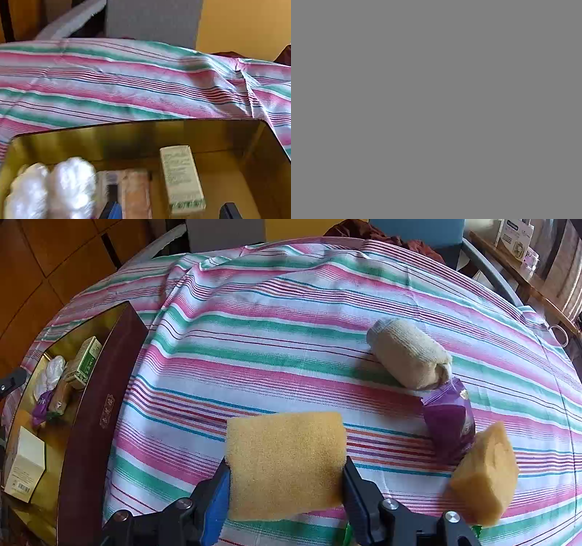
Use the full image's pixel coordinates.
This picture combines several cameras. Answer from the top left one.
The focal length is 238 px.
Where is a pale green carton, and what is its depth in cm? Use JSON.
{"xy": [183, 183], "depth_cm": 21.2}
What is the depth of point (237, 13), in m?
0.771
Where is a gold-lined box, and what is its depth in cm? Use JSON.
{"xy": [249, 167], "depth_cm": 26.8}
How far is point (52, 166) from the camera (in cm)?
23.9
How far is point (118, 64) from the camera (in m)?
0.393
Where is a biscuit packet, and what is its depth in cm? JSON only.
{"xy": [136, 218], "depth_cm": 19.7}
